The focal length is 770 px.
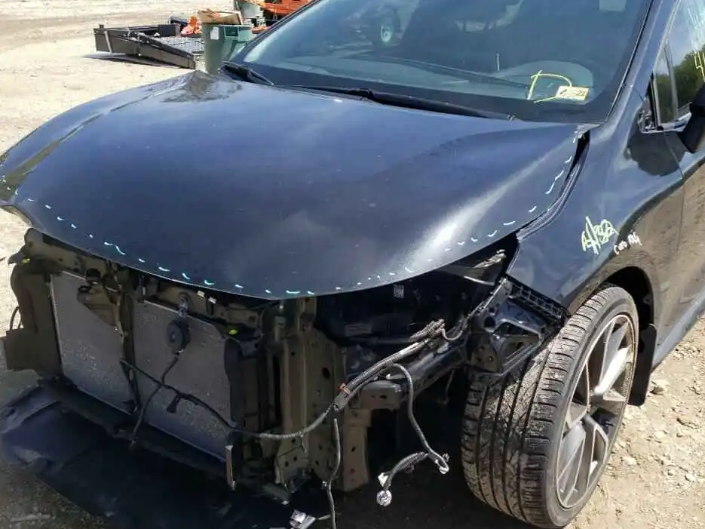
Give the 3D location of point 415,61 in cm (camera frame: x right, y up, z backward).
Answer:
(25, 79, -300)

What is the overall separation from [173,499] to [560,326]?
1.27 meters

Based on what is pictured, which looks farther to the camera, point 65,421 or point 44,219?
point 65,421

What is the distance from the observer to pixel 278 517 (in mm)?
2249

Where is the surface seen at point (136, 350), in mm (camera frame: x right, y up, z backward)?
(-678, -270, -2417)

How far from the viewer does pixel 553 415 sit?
222 cm

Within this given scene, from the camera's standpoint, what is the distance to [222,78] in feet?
10.4

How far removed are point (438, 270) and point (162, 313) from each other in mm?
831

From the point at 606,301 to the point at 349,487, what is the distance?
39.4 inches

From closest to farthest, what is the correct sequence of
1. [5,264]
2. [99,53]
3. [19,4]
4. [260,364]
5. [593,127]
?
[260,364] → [593,127] → [5,264] → [99,53] → [19,4]

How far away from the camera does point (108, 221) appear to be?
2115 millimetres

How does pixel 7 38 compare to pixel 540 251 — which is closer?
pixel 540 251

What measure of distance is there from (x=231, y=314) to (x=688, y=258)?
197 cm

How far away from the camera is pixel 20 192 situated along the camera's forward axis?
241 cm

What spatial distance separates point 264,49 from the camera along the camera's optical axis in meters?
3.42

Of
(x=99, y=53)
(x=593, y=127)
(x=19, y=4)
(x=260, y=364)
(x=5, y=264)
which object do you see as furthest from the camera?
(x=19, y=4)

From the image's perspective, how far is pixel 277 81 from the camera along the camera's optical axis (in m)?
3.09

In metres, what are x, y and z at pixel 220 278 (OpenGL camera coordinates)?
(-0.33, -0.03, -1.90)

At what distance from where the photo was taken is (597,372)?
2533 mm

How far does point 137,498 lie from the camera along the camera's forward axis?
233cm

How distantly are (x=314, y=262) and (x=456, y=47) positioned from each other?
1.47 meters

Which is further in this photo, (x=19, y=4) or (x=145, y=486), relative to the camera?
(x=19, y=4)

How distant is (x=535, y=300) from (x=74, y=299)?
149 cm
